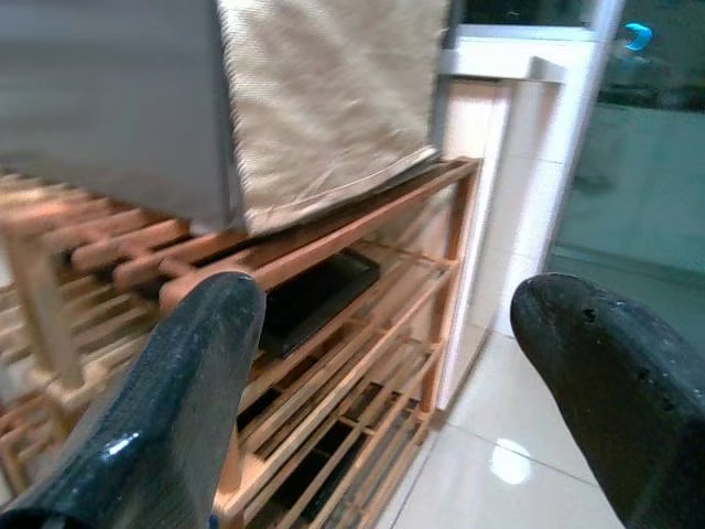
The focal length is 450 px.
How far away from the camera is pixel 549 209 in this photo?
122.0cm

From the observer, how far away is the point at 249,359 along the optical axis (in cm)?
9.8

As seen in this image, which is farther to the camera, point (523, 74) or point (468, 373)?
point (468, 373)

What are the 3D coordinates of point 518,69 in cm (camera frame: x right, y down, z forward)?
(25.0, -28.6, 66.8)

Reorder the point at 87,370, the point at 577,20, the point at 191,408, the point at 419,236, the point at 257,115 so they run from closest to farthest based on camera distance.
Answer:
the point at 191,408 → the point at 257,115 → the point at 87,370 → the point at 419,236 → the point at 577,20

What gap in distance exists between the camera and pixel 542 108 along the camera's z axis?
995mm

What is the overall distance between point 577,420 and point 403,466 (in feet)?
2.959

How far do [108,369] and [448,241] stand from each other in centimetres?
56.7

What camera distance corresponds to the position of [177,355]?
0.065 m

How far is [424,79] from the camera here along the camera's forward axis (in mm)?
483

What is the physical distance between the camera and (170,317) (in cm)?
7.7

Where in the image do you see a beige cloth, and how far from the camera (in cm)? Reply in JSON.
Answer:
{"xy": [332, 99], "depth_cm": 34.1}

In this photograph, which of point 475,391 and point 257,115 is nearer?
point 257,115

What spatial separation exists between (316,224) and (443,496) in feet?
2.370

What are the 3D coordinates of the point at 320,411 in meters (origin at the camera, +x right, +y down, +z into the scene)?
(-0.032, 0.152, 0.447)

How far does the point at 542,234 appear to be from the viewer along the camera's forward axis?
1.248m

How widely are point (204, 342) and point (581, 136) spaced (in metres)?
1.340

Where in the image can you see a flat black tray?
(314, 291)

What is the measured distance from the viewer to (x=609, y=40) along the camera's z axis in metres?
1.147
